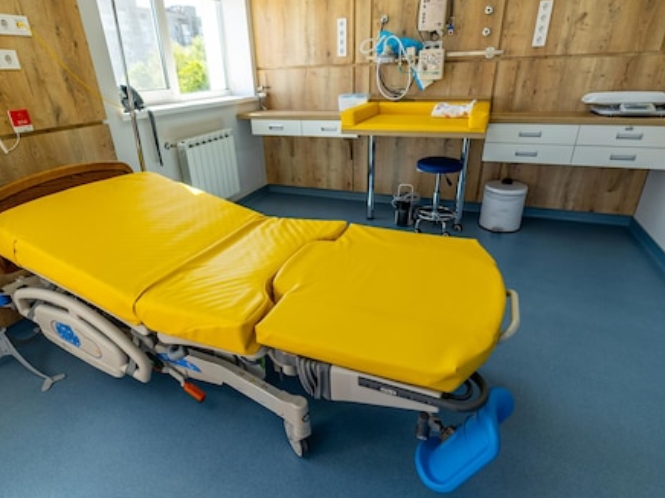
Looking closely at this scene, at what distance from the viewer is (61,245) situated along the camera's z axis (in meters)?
1.41

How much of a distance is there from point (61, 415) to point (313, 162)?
3.10 metres

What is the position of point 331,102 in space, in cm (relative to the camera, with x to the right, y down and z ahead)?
(-2, -142, 375)

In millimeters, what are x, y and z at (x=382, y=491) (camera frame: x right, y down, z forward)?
(160, 799, 1290)

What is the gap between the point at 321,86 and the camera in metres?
3.72

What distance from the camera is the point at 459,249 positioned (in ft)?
4.81

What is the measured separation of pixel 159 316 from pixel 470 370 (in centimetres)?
91

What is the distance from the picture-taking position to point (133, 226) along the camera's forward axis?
5.22 ft

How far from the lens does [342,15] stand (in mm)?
3388

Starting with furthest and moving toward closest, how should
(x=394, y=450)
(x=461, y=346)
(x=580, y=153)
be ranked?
(x=580, y=153) > (x=394, y=450) > (x=461, y=346)

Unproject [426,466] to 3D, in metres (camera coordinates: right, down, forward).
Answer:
(0.29, 0.68, 1.23)

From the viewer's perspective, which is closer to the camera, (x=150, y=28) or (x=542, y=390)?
(x=542, y=390)

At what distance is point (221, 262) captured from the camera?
142cm

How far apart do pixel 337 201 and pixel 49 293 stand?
284 cm

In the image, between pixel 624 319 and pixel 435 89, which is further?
pixel 435 89

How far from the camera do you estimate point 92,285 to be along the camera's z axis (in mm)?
1284

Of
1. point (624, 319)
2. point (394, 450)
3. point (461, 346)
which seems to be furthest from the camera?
point (624, 319)

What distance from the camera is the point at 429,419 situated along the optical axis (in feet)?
4.12

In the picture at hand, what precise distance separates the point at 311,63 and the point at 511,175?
6.89 feet

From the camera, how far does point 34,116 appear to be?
1937 mm

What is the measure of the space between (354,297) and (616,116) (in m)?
2.65

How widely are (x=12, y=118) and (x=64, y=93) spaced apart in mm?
323

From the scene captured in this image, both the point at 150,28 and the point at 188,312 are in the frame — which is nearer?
the point at 188,312
